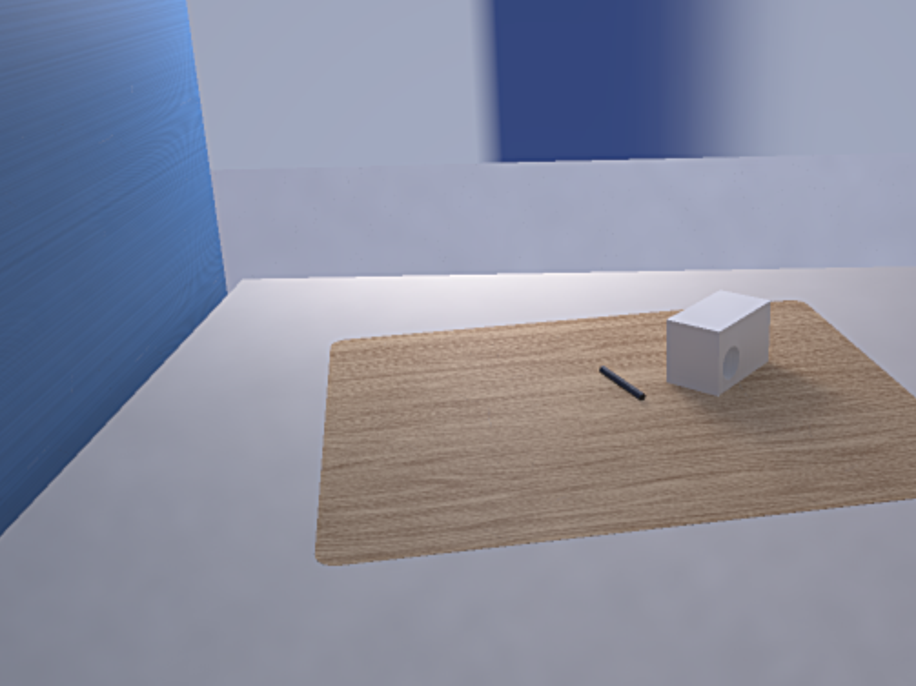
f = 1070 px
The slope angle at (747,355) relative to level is 89 degrees.
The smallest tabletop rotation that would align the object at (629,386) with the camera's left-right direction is 68 degrees.
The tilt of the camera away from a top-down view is 68 degrees.
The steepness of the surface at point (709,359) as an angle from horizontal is 90 degrees.
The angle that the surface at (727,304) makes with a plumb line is 90 degrees.
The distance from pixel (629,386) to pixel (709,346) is 3 in.
